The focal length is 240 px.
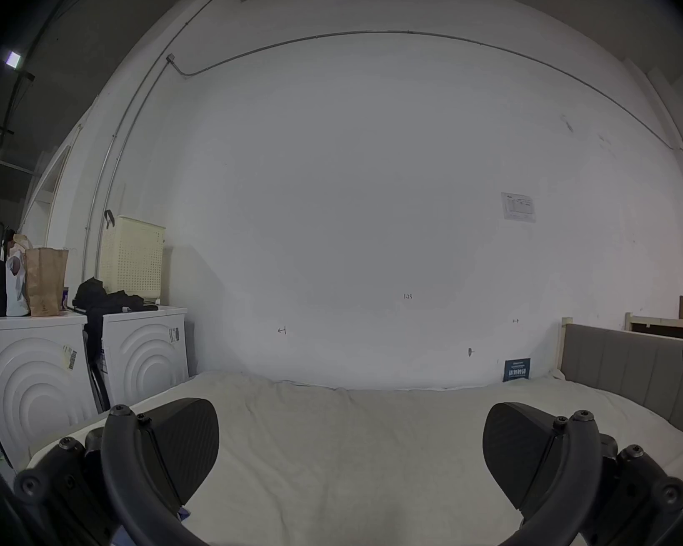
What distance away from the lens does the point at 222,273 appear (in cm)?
129.8

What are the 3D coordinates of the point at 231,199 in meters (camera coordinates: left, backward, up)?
(0.677, -1.332, 0.459)

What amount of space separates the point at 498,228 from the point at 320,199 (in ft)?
3.22

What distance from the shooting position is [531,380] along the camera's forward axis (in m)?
0.91

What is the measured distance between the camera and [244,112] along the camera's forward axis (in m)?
1.40

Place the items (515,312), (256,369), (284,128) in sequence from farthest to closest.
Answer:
(284,128) → (256,369) → (515,312)

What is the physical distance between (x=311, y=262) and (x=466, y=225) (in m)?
0.84

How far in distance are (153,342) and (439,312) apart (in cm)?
144.5

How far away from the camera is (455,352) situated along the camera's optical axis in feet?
3.49

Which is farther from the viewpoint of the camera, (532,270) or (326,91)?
(326,91)

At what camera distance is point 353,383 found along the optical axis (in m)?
1.12

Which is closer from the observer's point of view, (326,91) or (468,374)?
(468,374)

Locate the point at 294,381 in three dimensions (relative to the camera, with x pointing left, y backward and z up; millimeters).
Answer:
(254, -1163, -573)

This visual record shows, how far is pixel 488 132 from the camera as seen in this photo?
1.13 m

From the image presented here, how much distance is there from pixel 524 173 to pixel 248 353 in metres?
1.96

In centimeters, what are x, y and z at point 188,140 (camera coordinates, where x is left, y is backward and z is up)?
(122.7, -146.6, 107.4)

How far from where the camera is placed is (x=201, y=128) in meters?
1.46

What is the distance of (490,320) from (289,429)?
3.471 feet

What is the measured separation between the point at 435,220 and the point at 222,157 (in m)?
1.42

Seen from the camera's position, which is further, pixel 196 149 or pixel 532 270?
pixel 196 149

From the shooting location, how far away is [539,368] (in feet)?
3.16

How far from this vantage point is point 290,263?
123.5cm

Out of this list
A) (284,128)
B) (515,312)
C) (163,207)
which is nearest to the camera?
(515,312)
